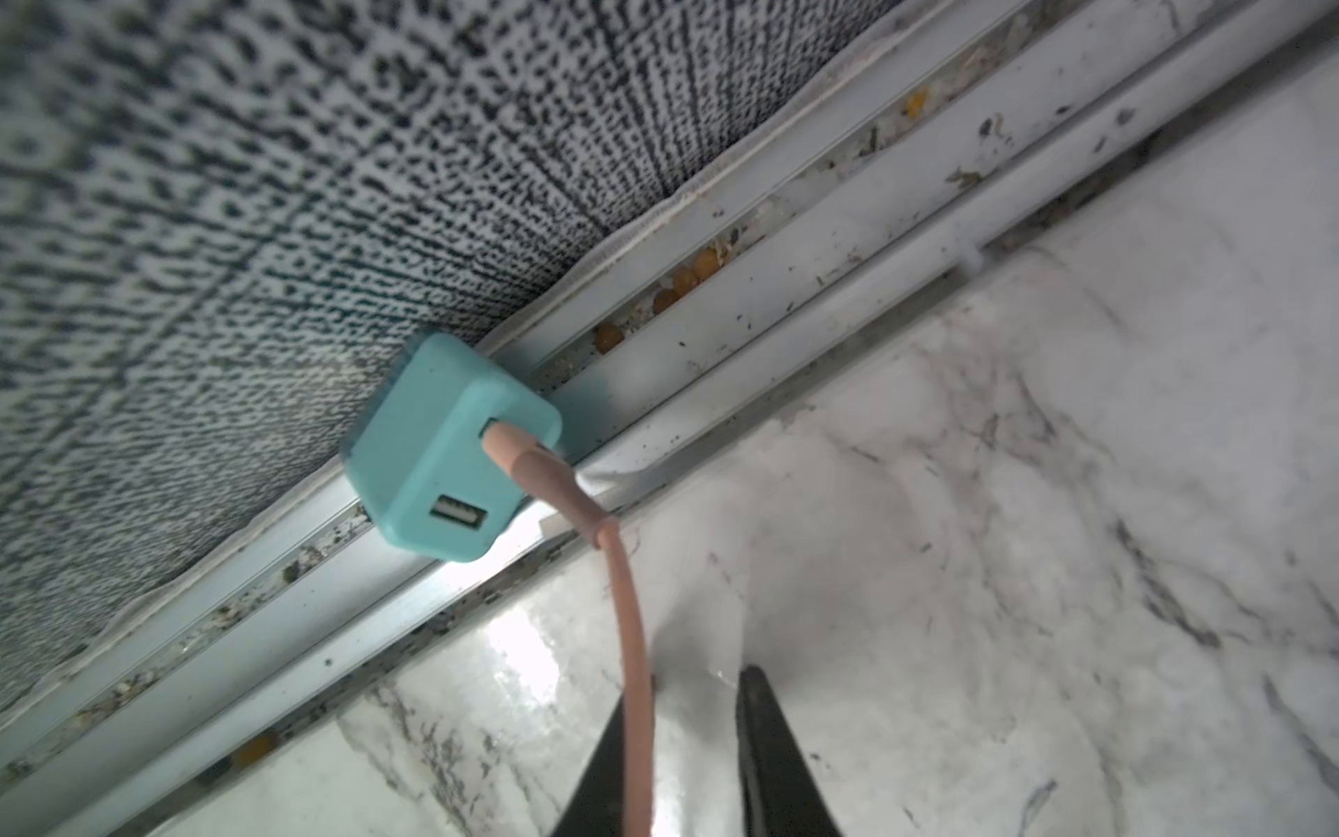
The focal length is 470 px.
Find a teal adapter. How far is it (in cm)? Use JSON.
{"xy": [439, 498], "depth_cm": 9.9}
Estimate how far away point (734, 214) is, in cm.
12.6
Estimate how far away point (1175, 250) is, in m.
0.082
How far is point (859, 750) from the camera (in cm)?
9.7
